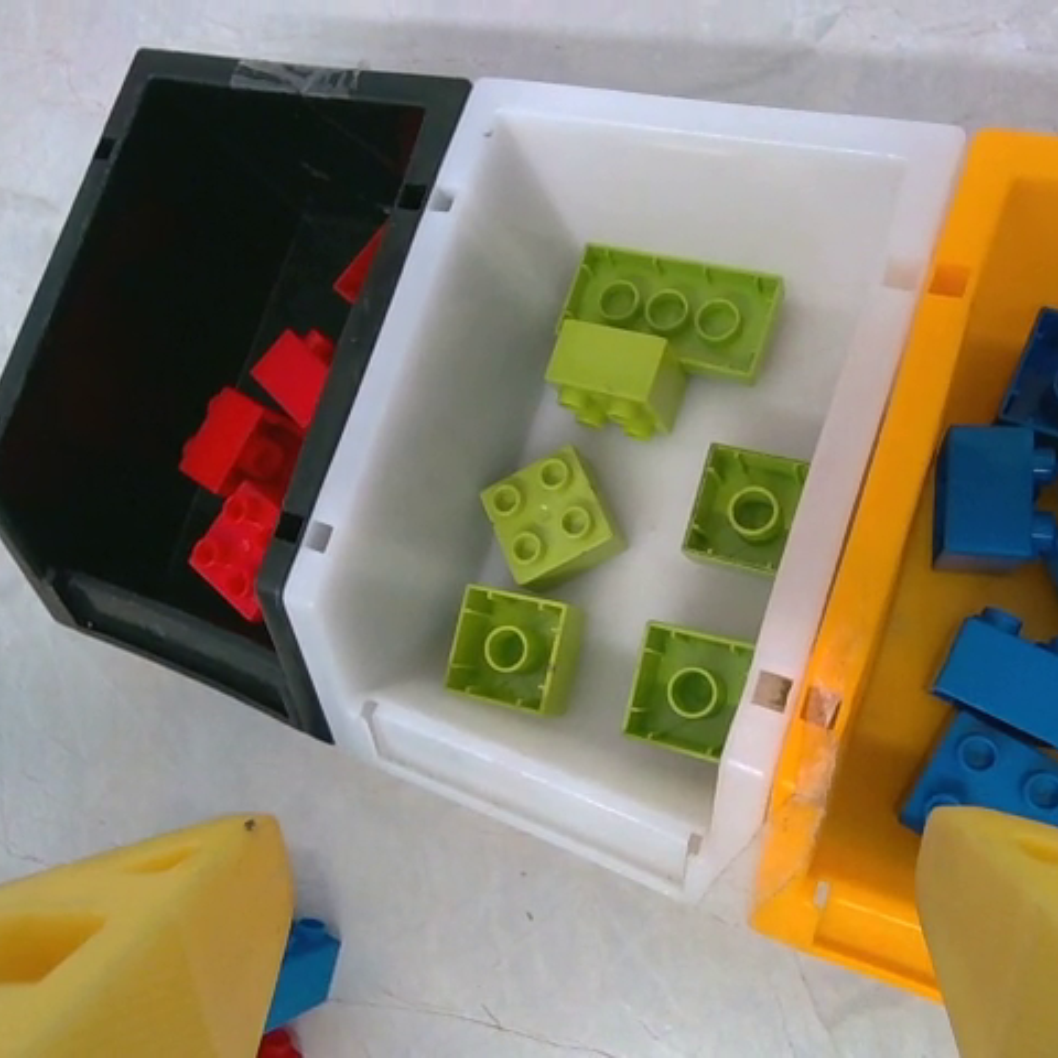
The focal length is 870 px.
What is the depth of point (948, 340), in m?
0.170
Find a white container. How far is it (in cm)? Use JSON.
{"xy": [530, 750], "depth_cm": 22.1}
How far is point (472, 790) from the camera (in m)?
0.225
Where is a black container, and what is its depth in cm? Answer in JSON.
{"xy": [47, 375], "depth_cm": 25.4}
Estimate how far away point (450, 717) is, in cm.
23.0
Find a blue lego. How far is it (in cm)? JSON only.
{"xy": [300, 970], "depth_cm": 25.0}
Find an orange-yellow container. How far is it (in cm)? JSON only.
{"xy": [884, 728], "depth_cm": 22.9}
